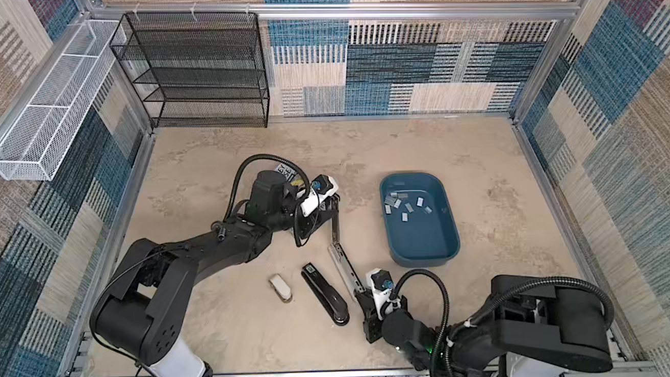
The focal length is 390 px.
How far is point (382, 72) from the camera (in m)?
1.15
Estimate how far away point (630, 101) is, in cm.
82.4
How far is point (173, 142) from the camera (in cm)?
119.5
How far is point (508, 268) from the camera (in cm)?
92.1
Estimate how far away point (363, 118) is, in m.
1.28
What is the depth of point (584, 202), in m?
0.98
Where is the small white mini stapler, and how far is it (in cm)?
(279, 284), 86.3 cm
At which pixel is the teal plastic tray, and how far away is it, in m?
(421, 223), 0.979 m
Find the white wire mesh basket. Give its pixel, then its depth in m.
(32, 149), 0.714 m
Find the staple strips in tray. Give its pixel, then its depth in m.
(394, 199), 1.030 m
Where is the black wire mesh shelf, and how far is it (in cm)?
(189, 69), 112.6 cm
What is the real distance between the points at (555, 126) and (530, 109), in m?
0.14
